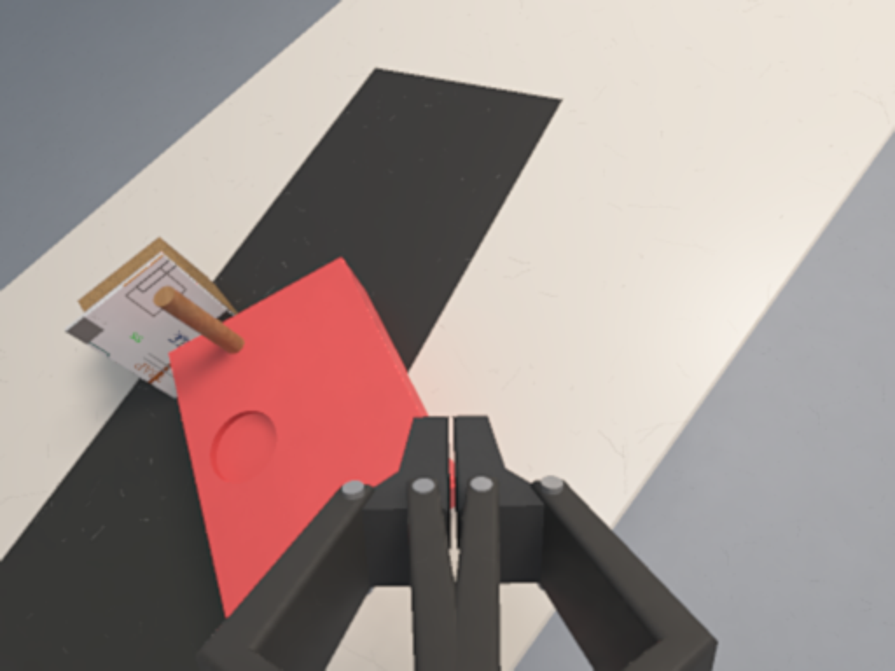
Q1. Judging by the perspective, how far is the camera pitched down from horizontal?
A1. Approx. 62°

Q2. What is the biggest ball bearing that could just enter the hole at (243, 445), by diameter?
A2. Approx. 4 centimetres

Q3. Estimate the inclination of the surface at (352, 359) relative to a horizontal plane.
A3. Approx. 0°

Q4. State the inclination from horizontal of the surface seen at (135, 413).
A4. Approx. 0°

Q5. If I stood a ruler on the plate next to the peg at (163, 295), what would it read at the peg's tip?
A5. Approx. 7 centimetres

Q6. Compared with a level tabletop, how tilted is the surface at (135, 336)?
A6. Approx. 75°

